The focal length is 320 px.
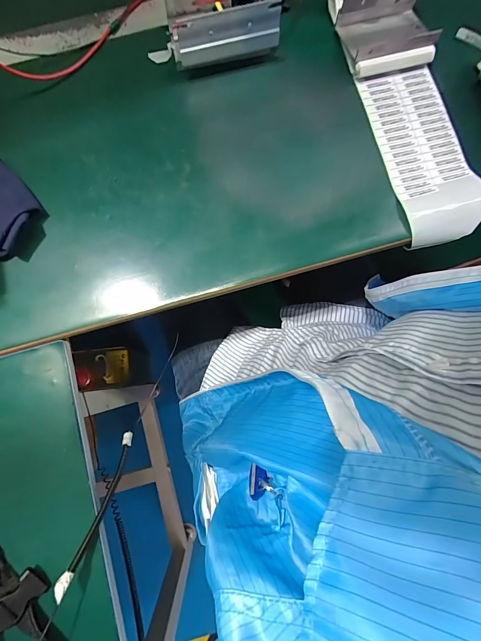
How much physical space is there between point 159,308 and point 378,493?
1.009 feet

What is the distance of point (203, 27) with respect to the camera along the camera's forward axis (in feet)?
1.25

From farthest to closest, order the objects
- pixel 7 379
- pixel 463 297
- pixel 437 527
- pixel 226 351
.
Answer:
1. pixel 226 351
2. pixel 7 379
3. pixel 463 297
4. pixel 437 527

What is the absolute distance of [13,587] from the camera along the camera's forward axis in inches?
12.84

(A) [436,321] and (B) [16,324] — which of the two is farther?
(B) [16,324]

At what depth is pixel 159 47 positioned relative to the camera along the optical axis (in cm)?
44.1

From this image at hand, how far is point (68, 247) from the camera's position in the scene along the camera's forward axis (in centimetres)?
39.9

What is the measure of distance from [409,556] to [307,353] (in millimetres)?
260

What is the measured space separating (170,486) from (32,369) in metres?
0.70

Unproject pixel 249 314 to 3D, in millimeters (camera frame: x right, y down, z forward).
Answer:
(15, -14, 687)

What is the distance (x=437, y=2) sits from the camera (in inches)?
17.13

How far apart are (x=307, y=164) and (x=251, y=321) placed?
35.1 cm

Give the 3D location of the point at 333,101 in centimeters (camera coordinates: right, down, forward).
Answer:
(12.3, -29.7, 43.9)

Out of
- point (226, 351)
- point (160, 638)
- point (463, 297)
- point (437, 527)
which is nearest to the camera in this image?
point (437, 527)

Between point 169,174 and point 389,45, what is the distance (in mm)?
329

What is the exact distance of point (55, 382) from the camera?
14.61 inches

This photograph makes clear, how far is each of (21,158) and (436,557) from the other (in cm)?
55.0

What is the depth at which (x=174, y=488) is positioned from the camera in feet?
3.06

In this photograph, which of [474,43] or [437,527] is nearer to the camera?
[437,527]

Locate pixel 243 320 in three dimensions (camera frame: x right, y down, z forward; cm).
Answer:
(0.3, 0.0, 69.1)

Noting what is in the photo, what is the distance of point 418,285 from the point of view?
0.30 metres

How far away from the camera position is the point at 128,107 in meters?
0.42

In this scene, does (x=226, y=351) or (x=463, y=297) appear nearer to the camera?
(x=463, y=297)
